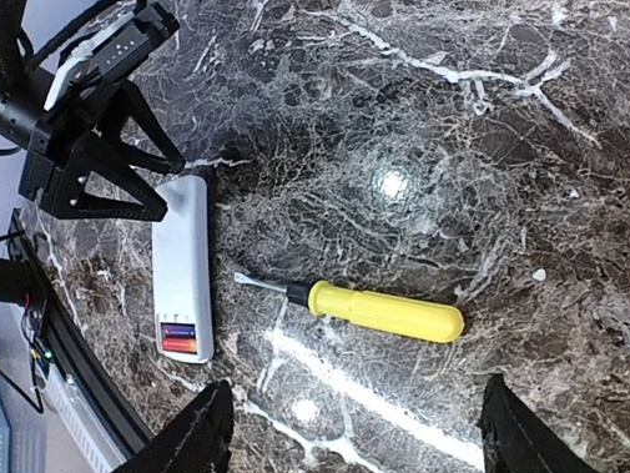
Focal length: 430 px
**Question:** If you push the remote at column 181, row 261 toward the centre of the photo, on which side of it are you, right or left?
**Answer:** left

**Question:** Would tapping the remote from the left move it closer to the middle of the image?
**Answer:** yes

